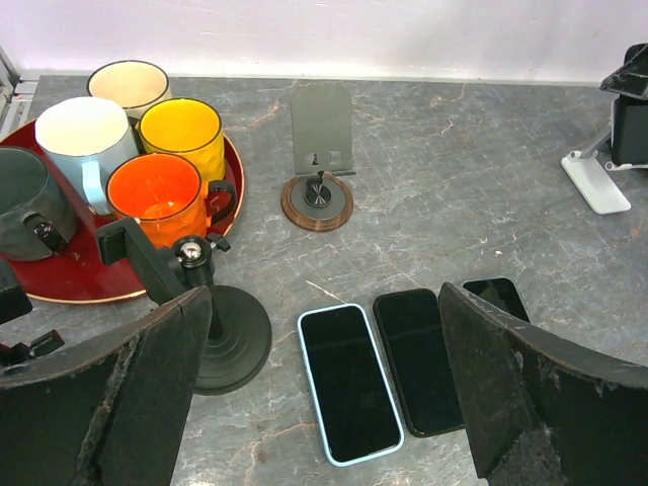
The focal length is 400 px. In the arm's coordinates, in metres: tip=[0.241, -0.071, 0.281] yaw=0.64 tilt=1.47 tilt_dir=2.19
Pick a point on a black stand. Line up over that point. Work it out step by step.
Black stand: pixel (239, 341)
Going straight down, the gripper lands at: (289, 422)
Error right in the image ~ -0.054 m
Error up in the image ~ 0.071 m
Image right, in the arm's axes = (cos(yaw), sin(yaw)) = (cos(0.64), sin(0.64)) = (0.802, 0.597)
Image up, in the arm's axes = (-sin(yaw), cos(yaw)) = (-0.597, 0.802)
Move = error right * image right + error up * image up = -0.054 * (0.802, 0.597) + 0.071 * (-0.597, 0.802) = (-0.086, 0.025) m
New position = tip + move = (0.241, -0.071) + (-0.086, 0.025) = (0.155, -0.046) m
Distance to move = sqrt((-0.086)**2 + 0.025**2) = 0.090 m
Lined up already (within 0.02 m)? 0.090 >= 0.02, so no
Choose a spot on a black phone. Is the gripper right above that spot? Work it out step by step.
Black phone: pixel (408, 318)
Going straight down, the gripper lands at: (289, 422)
Error right in the image ~ 0.125 m
Error up in the image ~ 0.106 m
Image right, in the arm's axes = (cos(yaw), sin(yaw)) = (cos(0.64), sin(0.64)) = (0.802, 0.597)
Image up, in the arm's axes = (-sin(yaw), cos(yaw)) = (-0.597, 0.802)
Move = error right * image right + error up * image up = 0.125 * (0.802, 0.597) + 0.106 * (-0.597, 0.802) = (0.037, 0.160) m
New position = tip + move = (0.241, -0.071) + (0.037, 0.160) = (0.278, 0.089) m
Distance to move = sqrt(0.037**2 + 0.160**2) = 0.164 m
Lined up (within 0.02 m)? 0.164 >= 0.02, so no
